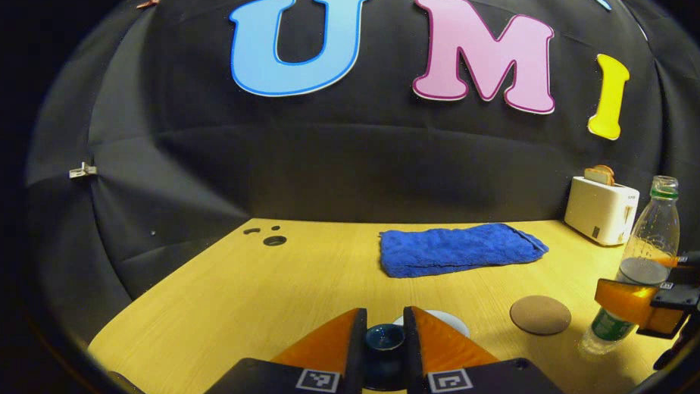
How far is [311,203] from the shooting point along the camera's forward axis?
0.203 metres

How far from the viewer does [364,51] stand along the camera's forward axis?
13.9 centimetres

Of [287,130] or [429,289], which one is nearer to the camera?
[429,289]

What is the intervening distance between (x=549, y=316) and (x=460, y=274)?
63 millimetres

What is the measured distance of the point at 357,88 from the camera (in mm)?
151

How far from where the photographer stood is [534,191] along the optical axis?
171mm

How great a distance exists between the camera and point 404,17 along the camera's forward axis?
124 millimetres

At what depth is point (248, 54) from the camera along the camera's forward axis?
143mm

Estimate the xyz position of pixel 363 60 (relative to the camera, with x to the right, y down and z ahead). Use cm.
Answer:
(0.6, -10.6, 14.2)

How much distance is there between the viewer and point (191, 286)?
0.120 metres

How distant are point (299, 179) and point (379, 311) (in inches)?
5.05

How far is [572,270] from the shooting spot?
0.104 m

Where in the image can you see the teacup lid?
[384, 336]

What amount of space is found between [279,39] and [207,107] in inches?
3.32

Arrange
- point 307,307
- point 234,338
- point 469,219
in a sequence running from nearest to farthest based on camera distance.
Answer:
point 234,338 < point 307,307 < point 469,219

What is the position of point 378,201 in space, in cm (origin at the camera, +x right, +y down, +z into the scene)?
(2.3, 0.5, 19.5)

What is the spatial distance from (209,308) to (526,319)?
16.3 centimetres

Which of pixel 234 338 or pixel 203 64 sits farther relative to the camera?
pixel 203 64
